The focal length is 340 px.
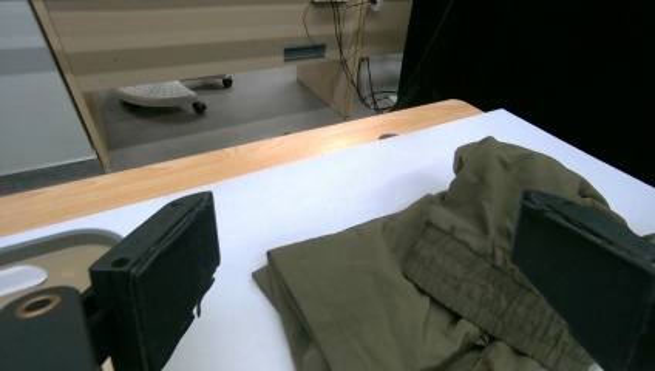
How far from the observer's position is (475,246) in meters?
0.26

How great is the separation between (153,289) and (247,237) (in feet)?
0.93

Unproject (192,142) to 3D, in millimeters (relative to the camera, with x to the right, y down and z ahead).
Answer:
(-627, -197, 1545)

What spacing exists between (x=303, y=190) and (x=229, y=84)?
6.046 ft

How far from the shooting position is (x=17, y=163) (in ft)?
3.80

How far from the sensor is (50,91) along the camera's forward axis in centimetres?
108.4

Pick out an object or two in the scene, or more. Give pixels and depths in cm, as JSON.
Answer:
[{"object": "garment", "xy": [400, 285], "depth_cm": 26.3}]

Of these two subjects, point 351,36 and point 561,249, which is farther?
point 351,36

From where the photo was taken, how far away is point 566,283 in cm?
7.4

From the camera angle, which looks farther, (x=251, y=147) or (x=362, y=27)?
(x=362, y=27)

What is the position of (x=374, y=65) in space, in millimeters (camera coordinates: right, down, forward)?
(299, -773, 2158)

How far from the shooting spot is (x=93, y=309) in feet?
0.20

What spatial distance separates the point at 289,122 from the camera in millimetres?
1764

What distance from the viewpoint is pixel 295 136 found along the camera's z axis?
0.54m

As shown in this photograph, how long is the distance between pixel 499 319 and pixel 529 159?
0.429 feet

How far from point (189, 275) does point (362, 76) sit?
1874 millimetres

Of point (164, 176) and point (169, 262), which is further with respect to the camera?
point (164, 176)

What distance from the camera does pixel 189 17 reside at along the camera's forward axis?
121.4 centimetres
